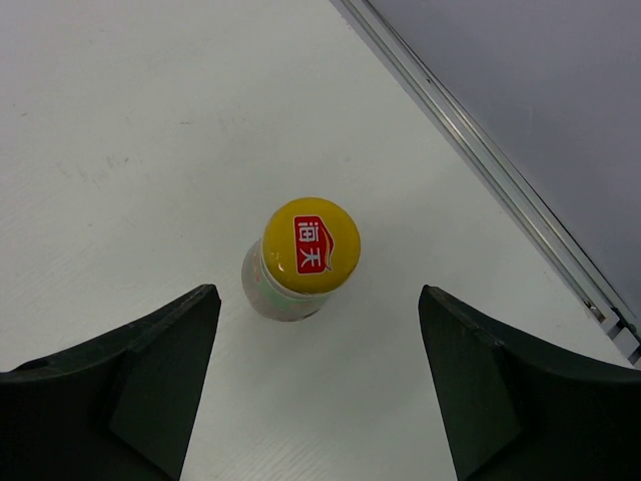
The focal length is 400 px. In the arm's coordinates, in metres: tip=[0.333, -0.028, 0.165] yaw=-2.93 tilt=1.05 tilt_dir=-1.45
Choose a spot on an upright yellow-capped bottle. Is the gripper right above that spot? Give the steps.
Upright yellow-capped bottle: at (305, 258)
Going straight down, the gripper lands at: (317, 294)
Gap right in the image ≈ -0.007 m
Gap up in the image ≈ 0.010 m
Image right, in the arm's axes = (cos(yaw), sin(yaw)) = (cos(-2.93), sin(-2.93)) = (-0.978, -0.210)
Image up, in the arm's axes = (-sin(yaw), cos(yaw)) = (0.210, -0.978)
Move = gap right × image right + gap up × image up = -0.007 × (-0.978, -0.210) + 0.010 × (0.210, -0.978) = (0.009, -0.008) m
New position = tip + move = (0.333, -0.028) + (0.009, -0.008) = (0.342, -0.036) m
Length of the move = √(0.009² + (-0.008)²) = 0.012 m
Lined up (within 0.02 m)? 0.012 < 0.02, so yes
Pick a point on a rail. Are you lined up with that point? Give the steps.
Rail: at (501, 171)
Going straight down, the gripper lands at: (317, 294)
Gap right in the image ≈ 0.202 m
Gap up in the image ≈ 0.125 m
Image right, in the arm's axes = (cos(yaw), sin(yaw)) = (cos(-2.93), sin(-2.93)) = (-0.978, -0.210)
Image up, in the arm's axes = (-sin(yaw), cos(yaw)) = (0.210, -0.978)
Move = gap right × image right + gap up × image up = 0.202 × (-0.978, -0.210) + 0.125 × (0.210, -0.978) = (-0.171, -0.165) m
New position = tip + move = (0.333, -0.028) + (-0.171, -0.165) = (0.162, -0.193) m
Length of the move = √((-0.171)² + (-0.165)²) = 0.238 m
Lined up (within 0.02 m)? 0.238 ≥ 0.02, so no
